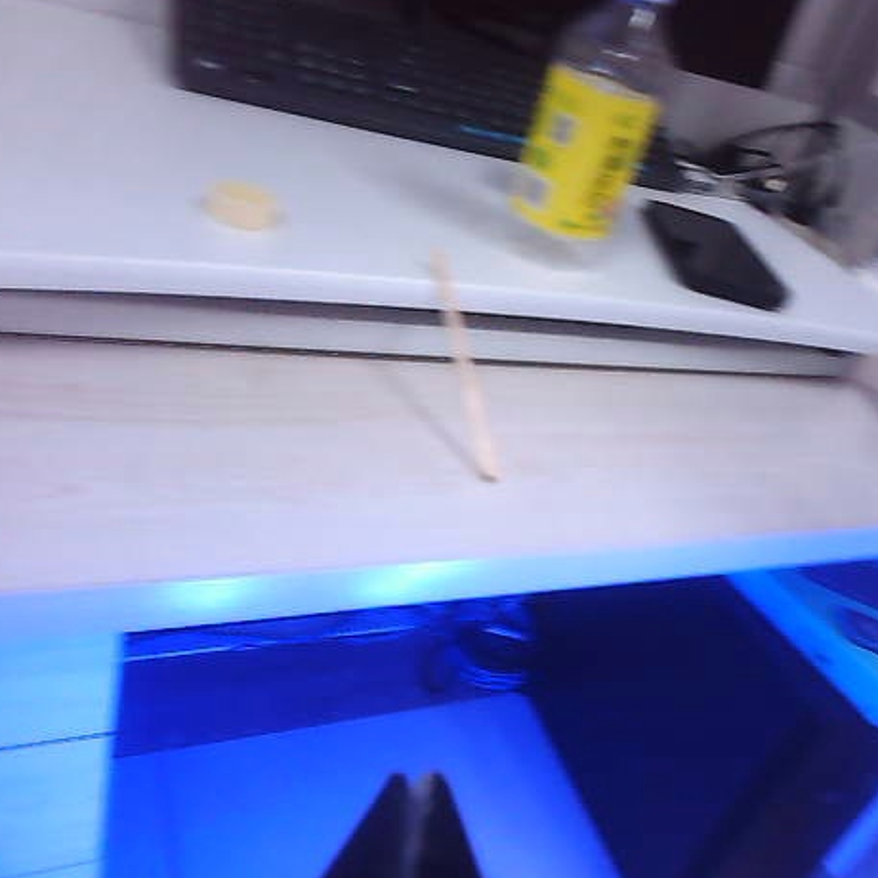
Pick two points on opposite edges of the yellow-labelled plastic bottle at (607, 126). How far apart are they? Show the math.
Physical size ≈ 6.9 cm
Endpoints: (539, 103), (649, 140)
Size in pixels = √((649 − 539)² + (140 − 103)²) = 116 px
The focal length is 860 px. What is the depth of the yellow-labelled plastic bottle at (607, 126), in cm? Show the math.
Depth = focal length × physical size ÷ size in pixels = 860 × 6.9 ÷ 116 = 51.2 cm
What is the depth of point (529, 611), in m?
1.363
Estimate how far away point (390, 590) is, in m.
0.373
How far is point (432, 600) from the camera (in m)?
0.388
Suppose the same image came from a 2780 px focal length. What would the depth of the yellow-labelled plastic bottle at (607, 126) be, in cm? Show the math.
Depth = focal length × physical size ÷ size in pixels = 2780 × 6.9 ÷ 116 = 165.4 cm
